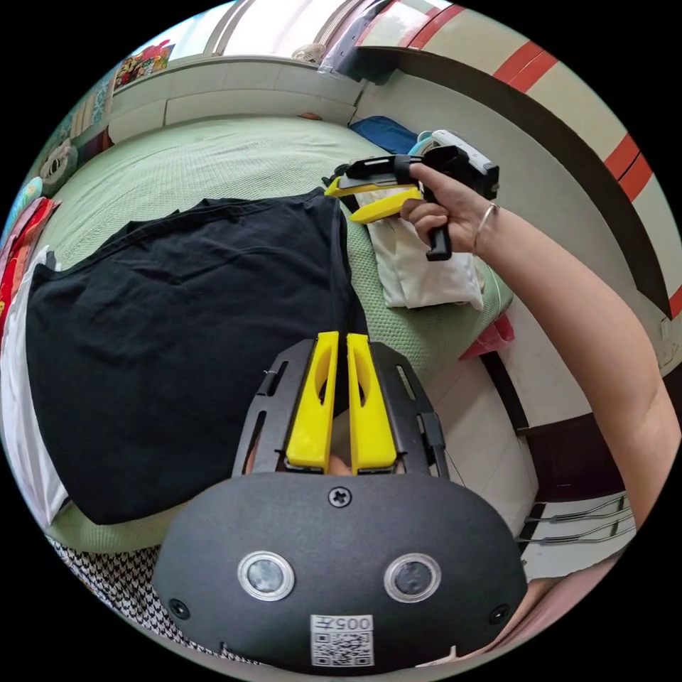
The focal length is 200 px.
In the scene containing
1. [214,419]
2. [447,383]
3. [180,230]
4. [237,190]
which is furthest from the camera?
[447,383]

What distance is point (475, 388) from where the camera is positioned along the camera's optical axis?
3.911 feet

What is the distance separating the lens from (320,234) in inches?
13.68

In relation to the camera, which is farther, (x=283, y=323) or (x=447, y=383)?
(x=447, y=383)

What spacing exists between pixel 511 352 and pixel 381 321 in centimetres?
136.3

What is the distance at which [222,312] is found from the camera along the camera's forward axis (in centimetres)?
24.4

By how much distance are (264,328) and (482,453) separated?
1.49m

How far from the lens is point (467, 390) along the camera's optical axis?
115.3cm

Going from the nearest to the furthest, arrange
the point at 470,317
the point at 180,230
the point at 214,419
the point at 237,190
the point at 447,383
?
the point at 214,419, the point at 180,230, the point at 237,190, the point at 470,317, the point at 447,383

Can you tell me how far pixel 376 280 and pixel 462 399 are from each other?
43.50 inches

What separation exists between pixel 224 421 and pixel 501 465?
1.78 meters

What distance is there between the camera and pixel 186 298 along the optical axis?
0.750 feet

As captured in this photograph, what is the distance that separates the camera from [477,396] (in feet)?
3.85

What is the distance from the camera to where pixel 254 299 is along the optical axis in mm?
267

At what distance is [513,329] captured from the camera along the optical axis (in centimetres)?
102.2

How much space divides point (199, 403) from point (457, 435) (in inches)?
49.55

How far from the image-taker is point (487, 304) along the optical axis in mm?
554

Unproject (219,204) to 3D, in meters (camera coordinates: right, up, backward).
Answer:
(-0.251, 0.280, -0.294)

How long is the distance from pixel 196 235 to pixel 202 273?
0.327ft

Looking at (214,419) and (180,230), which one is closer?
(214,419)

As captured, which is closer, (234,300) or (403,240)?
(234,300)

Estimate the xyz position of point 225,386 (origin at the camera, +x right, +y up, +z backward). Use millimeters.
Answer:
(-152, -53, -226)

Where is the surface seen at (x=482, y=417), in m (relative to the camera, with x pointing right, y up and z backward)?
(0.944, -0.497, -1.127)
